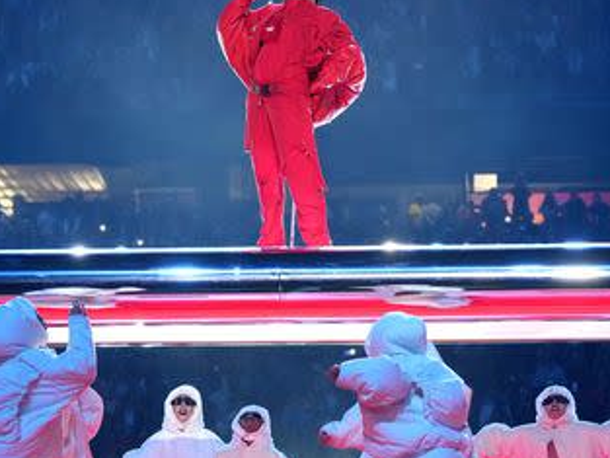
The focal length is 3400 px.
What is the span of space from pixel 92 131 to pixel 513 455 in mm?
12198

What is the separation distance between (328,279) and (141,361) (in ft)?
35.7

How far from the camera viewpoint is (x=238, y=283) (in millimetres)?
14979

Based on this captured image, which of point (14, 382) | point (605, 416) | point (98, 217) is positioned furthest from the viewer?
point (98, 217)

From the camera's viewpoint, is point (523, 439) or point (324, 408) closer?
point (523, 439)

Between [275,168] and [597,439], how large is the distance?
2979 mm

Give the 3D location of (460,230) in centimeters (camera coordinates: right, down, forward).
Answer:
(130, 2, 2840)

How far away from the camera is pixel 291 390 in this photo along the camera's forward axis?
2568cm

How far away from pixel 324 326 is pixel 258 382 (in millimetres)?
8887

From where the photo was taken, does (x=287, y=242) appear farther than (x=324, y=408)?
No

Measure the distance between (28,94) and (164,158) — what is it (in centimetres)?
137

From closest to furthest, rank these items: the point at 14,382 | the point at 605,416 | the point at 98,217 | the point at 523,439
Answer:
the point at 14,382, the point at 523,439, the point at 605,416, the point at 98,217

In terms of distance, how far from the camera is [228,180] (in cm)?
3199

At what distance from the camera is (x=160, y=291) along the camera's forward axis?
594 inches

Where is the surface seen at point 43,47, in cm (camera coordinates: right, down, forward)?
(-236, -164, 3068)

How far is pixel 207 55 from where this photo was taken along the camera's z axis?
30655 mm

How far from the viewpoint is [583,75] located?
1185 inches

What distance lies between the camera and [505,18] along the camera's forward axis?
30.7 meters

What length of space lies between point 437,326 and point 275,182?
110 centimetres

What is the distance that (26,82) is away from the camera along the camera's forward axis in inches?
1188

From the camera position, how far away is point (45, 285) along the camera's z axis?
1505 centimetres

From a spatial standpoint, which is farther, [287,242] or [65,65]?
[65,65]

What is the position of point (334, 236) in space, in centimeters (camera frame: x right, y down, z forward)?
(25, 7, 2941)
